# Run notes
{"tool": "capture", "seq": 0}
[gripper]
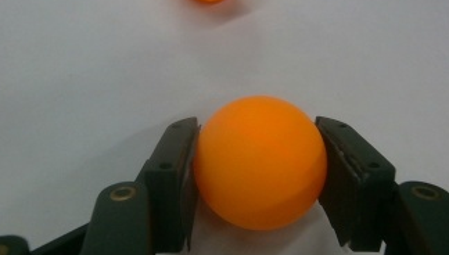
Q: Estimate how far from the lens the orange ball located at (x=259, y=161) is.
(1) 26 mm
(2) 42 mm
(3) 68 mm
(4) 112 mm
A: 3
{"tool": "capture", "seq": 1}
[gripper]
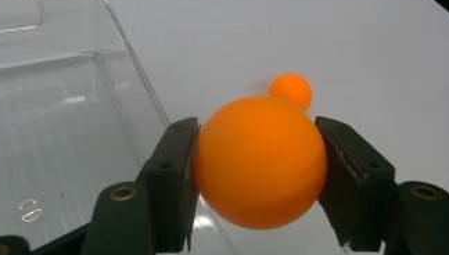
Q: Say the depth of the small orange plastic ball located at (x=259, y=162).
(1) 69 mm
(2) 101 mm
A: 1
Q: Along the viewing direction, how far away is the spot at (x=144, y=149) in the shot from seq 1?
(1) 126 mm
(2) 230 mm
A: 2
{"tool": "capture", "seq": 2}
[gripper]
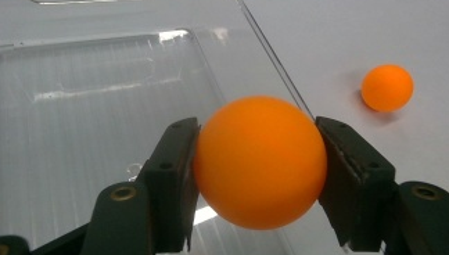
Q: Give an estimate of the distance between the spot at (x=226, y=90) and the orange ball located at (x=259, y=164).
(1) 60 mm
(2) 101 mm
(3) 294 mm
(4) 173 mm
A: 4
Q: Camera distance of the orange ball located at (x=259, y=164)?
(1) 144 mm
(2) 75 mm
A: 2
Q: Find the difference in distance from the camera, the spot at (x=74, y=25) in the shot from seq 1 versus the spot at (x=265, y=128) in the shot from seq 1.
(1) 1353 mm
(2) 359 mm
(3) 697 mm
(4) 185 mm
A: 4
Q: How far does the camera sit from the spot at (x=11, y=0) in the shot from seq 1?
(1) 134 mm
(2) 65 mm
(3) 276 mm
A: 3
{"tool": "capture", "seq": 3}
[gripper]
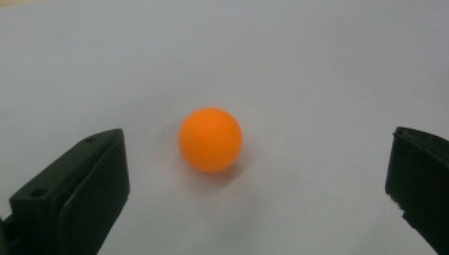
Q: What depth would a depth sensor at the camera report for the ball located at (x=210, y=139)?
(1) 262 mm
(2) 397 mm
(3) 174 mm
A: 3
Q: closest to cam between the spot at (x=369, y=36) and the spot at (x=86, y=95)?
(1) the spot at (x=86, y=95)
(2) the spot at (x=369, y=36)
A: 1
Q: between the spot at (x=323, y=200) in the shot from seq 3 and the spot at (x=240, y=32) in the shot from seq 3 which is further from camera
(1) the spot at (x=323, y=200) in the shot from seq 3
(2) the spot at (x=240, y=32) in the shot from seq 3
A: 2
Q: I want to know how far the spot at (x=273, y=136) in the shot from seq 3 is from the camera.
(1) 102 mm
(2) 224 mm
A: 2
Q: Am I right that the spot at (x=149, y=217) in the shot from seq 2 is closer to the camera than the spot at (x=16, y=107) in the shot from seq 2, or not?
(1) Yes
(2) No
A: 1
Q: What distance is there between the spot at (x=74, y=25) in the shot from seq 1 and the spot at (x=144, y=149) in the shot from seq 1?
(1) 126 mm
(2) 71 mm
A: 1
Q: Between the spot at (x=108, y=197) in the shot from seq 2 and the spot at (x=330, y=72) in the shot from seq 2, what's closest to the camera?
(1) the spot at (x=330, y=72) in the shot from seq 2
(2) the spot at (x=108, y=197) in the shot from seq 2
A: 2
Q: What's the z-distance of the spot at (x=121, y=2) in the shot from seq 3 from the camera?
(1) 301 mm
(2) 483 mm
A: 1
